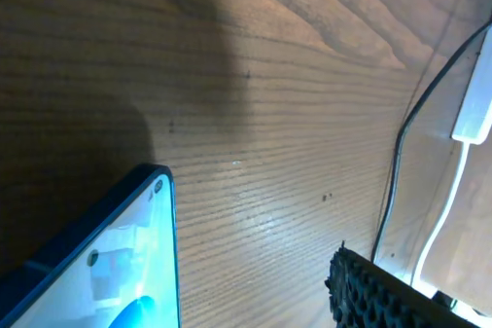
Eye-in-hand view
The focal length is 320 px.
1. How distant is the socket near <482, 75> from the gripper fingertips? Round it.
41 cm.
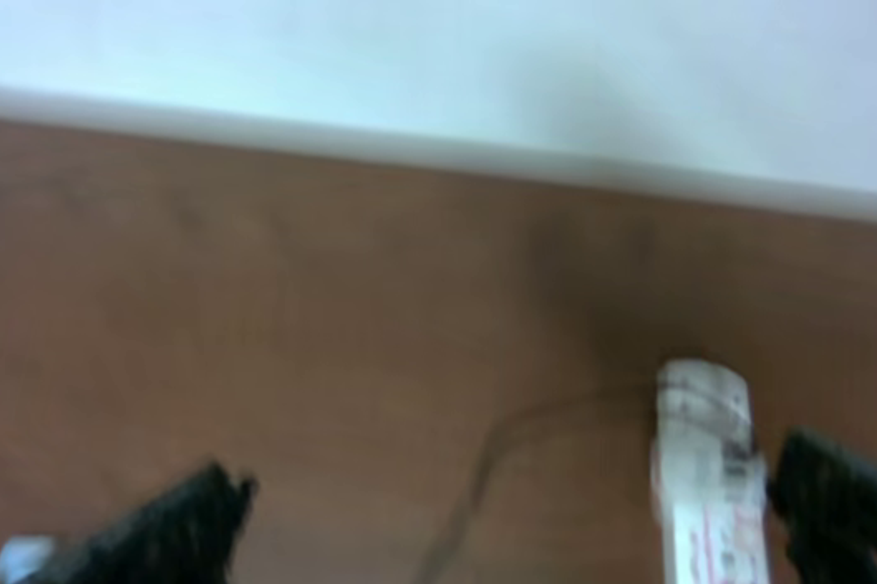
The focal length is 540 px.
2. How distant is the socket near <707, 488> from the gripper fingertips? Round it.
30 cm.
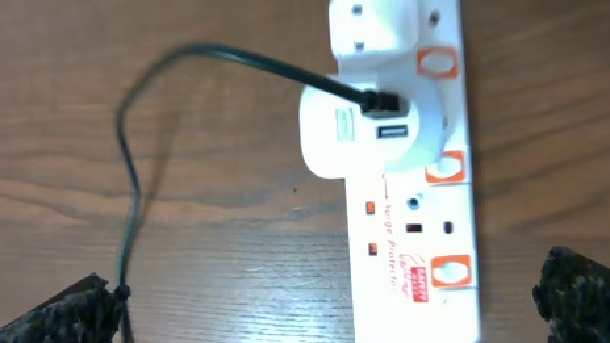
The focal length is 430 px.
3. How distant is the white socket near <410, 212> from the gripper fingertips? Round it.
14 cm.
